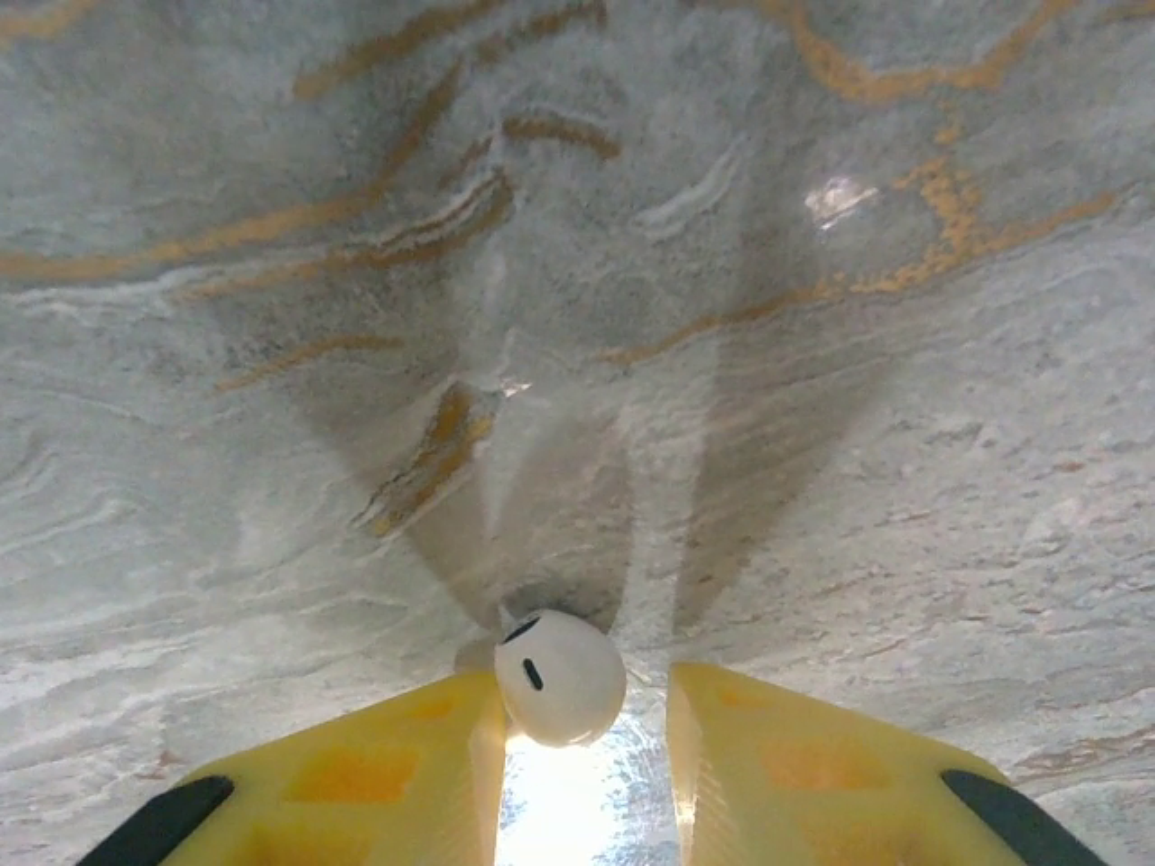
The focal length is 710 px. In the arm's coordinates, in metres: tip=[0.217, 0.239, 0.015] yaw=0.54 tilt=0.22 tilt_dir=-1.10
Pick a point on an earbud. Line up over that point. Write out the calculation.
Earbud: pixel (560, 668)
Where the gripper would land: (588, 700)
Offset right in the picture ≈ -0.003 m
Offset up in the picture ≈ 0.011 m
Picture right, in the arm's axes = (cos(yaw), sin(yaw)) = (cos(0.54), sin(0.54)) = (0.858, 0.514)
Picture up, in the arm's axes = (-sin(yaw), cos(yaw)) = (-0.514, 0.858)
Move = offset right × picture right + offset up × picture up = -0.003 × (0.858, 0.514) + 0.011 × (-0.514, 0.858) = (-0.008, 0.008) m
New position = tip + move = (0.217, 0.239) + (-0.008, 0.008) = (0.209, 0.247) m
Distance to move = √((-0.008)² + 0.008²) = 0.011 m
Lined up before the move (within 0.02 m)? 0.011 < 0.02, so yes
